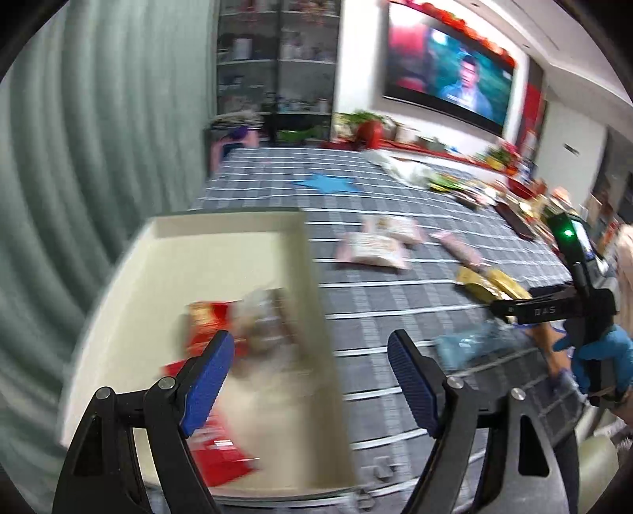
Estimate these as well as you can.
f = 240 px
(1) Could you tell me how far apart pixel <330, 106> and pixel <263, 431> really are?
Solution: approx. 199.9 cm
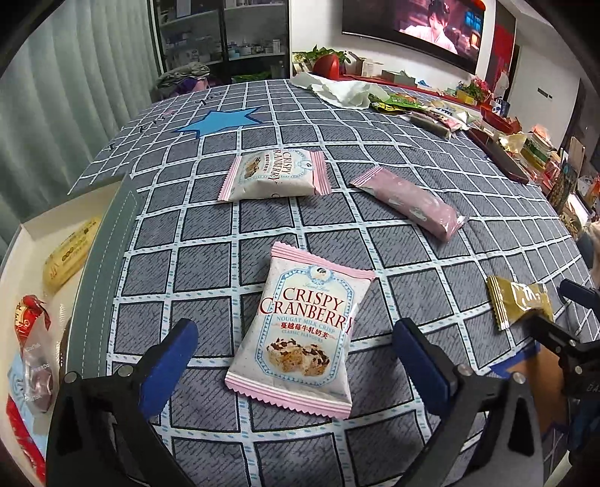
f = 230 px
(2) Could you tell me how far apart pixel <352, 444> and pixel <335, 135> really are?
Solution: approx. 26.5 cm
